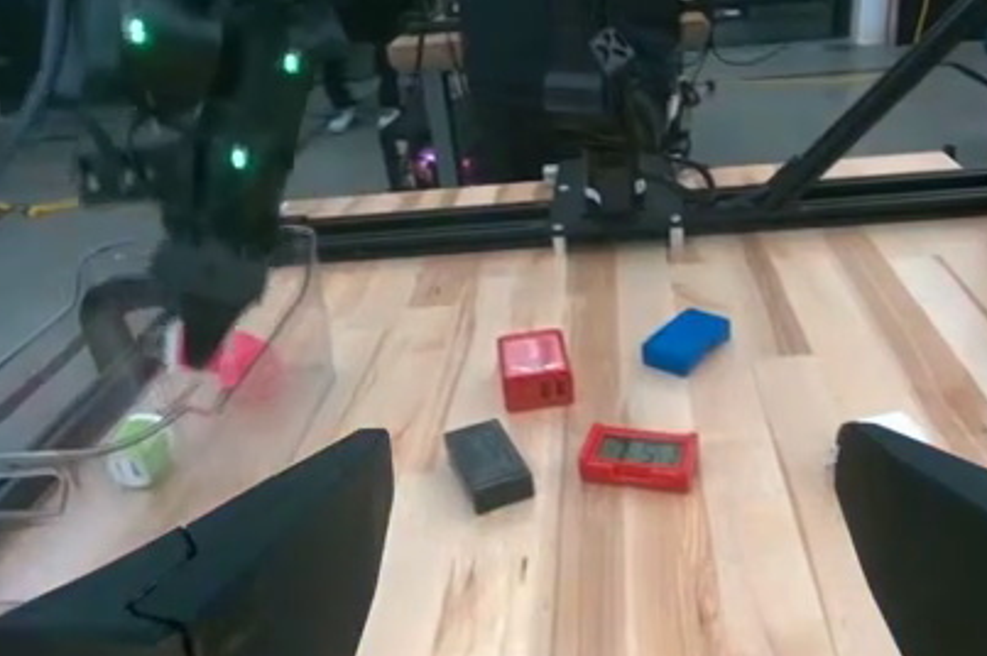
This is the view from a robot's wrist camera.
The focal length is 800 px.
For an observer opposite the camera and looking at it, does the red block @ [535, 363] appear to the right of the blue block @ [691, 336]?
yes
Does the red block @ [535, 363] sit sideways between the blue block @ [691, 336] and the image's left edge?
yes
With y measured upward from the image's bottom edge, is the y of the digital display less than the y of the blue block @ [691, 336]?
yes
